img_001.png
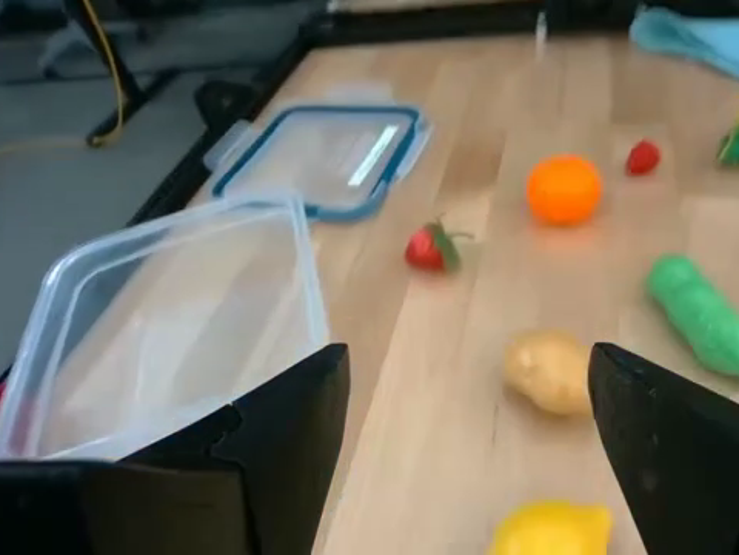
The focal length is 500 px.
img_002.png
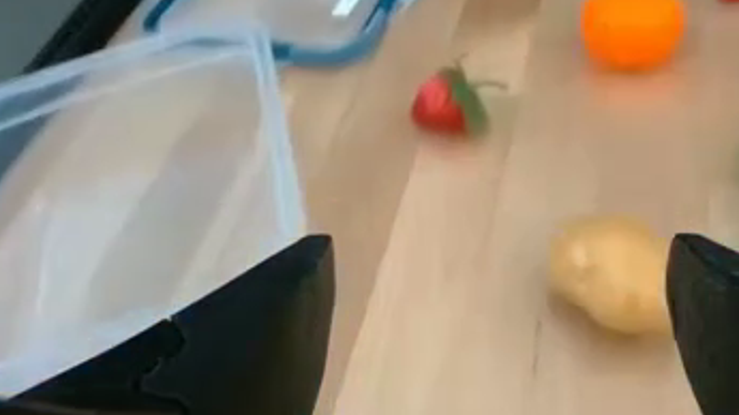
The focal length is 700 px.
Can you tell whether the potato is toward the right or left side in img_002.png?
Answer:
Right.
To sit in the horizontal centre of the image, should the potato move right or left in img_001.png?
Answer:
Left.
